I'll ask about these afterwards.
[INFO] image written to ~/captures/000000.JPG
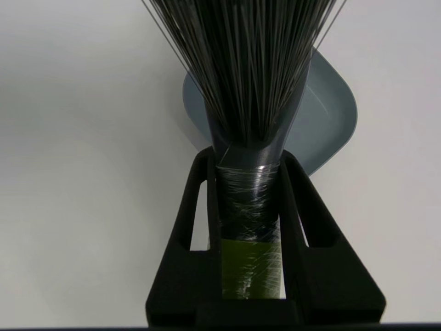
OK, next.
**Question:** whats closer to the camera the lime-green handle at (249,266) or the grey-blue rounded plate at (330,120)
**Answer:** The lime-green handle.

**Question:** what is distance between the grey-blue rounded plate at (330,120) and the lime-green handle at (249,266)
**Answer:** Approx. 20.8 cm.

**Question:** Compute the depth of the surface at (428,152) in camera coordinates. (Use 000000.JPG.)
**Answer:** Approx. 29.6 cm.

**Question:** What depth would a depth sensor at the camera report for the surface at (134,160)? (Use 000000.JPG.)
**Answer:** Approx. 24.6 cm.

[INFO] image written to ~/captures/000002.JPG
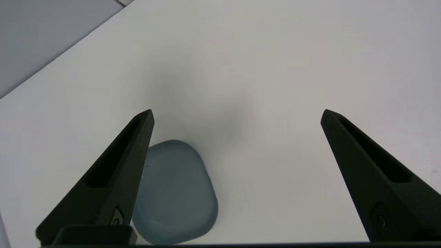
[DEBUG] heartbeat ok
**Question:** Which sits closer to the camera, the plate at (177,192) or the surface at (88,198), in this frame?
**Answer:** The surface at (88,198).

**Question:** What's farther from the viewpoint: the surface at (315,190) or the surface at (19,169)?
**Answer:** The surface at (19,169).

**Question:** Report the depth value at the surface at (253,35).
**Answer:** Approx. 29.5 cm.

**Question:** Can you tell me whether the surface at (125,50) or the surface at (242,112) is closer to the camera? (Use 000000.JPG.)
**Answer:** The surface at (242,112).

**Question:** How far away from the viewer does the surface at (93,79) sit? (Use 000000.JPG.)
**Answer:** Approx. 25.9 cm.

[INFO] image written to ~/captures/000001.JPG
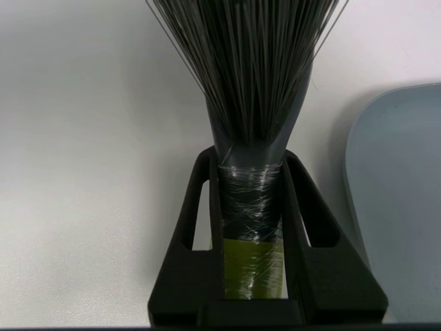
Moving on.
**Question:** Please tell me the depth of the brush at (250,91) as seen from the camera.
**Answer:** Approx. 8.4 cm.

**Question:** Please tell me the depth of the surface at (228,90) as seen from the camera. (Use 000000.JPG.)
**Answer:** Approx. 8.7 cm.

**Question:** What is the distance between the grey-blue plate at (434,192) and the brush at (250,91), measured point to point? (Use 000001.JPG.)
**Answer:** Approx. 14.5 cm.

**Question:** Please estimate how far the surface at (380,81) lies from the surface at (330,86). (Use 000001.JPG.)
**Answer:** Approx. 3.5 cm.

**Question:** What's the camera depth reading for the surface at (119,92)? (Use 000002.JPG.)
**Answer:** Approx. 35.5 cm.

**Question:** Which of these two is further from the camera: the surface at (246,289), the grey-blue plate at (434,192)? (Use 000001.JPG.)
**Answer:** The grey-blue plate at (434,192).

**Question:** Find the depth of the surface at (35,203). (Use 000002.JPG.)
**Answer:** Approx. 40.5 cm.

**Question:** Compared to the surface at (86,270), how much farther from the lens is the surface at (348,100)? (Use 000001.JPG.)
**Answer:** Approx. 4.0 cm.

